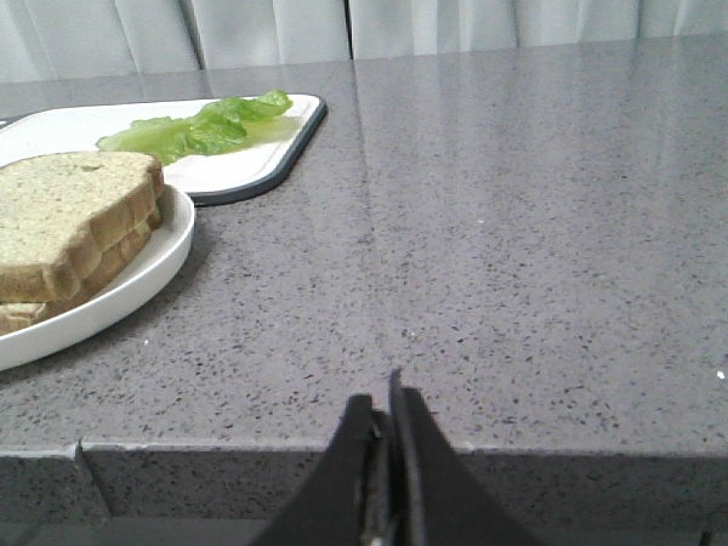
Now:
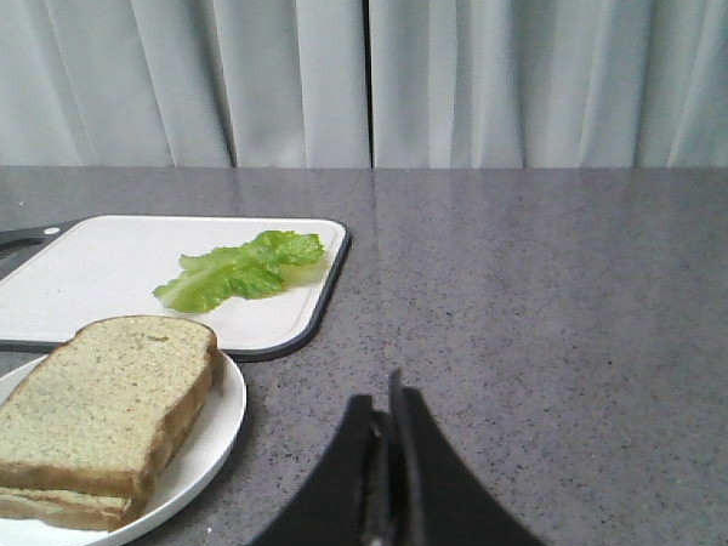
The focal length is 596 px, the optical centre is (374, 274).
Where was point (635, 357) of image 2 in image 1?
[653, 170]
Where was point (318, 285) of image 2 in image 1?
[288, 141]
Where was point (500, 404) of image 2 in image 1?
[498, 218]
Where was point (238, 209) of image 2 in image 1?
[203, 96]
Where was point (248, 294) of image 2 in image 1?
[207, 151]
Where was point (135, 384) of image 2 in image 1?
[58, 199]
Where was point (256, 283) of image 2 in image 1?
[217, 140]
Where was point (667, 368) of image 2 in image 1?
[693, 176]
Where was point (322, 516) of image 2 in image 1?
on the gripper
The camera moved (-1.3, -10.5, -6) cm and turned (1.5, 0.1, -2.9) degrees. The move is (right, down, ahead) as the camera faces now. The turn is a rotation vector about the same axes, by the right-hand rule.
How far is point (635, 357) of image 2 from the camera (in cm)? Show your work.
Same point in image 1: (653, 170)
Lens distortion: small
Corrected for the turn = (653, 170) rotated by (-1.5, -0.1, 2.9) degrees = (655, 200)
Parallax in y = 200 - 357 = -157 px
Pixels from centre = 200 - 274 = -74 px
Depth = (focal length * move down - pixels from centre * move ahead) / parallax = (596 * (-10.5) - (-74) * (-6)) / (-157) = (-6258 - 444) / (-157) = -6702 / (-157) = 42.7 cm
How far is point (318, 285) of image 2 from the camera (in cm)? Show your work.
Same point in image 1: (288, 141)
Lens distortion: small
Corrected for the turn = (288, 141) rotated by (-1.5, -0.1, 2.9) degrees = (294, 153)
Parallax in y = 153 - 285 = -132 px
Pixels from centre = 153 - 274 = -121 px
Depth = (focal length * move down - pixels from centre * move ahead) / parallax = (596 * (-10.5) - (-121) * (-6)) / (-132) = (-6258 - 726) / (-132) = -6984 / (-132) = 52.9 cm
